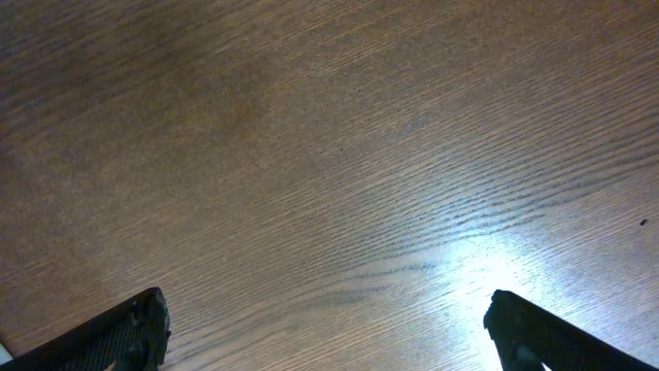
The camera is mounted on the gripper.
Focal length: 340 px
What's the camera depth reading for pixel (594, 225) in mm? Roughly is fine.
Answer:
214 mm.
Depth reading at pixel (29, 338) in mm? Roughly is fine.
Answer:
205 mm.
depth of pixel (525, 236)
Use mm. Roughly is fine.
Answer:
212 mm.
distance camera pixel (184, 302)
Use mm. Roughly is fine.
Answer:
207 mm.
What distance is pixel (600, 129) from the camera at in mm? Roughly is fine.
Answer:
201 mm.
